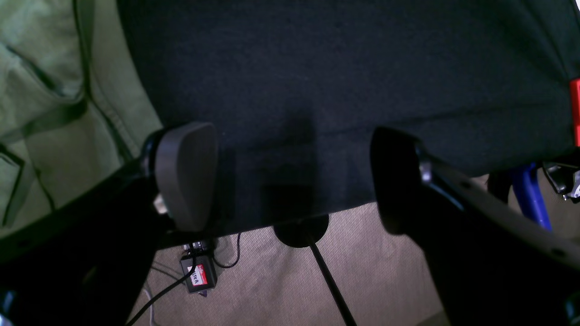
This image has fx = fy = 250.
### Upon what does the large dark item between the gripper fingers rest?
On a grey, speckled surface.

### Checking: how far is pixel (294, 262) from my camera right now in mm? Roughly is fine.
980

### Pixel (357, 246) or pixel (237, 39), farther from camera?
pixel (357, 246)

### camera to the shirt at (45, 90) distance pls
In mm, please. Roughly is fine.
139

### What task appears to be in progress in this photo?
The gripper appears to be handling or folding fabric items.

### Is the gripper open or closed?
The gripper is open.

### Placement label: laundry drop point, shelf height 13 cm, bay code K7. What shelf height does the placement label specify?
The placement label specifies a shelf height of 13 cm.

